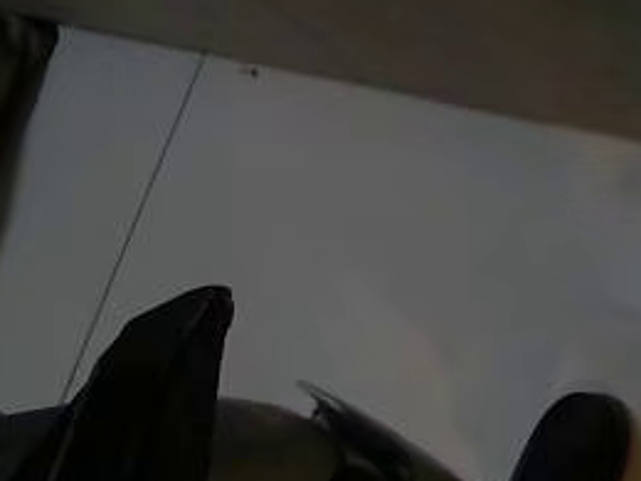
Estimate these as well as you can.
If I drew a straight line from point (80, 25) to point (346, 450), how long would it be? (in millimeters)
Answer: about 766 mm
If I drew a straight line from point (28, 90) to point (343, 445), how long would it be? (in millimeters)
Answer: about 846 mm
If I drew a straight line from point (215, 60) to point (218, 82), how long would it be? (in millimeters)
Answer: about 26 mm
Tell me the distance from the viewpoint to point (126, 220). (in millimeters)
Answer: about 992 mm
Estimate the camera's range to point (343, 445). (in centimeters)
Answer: about 41.2 cm
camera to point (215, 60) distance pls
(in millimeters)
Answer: about 969 mm
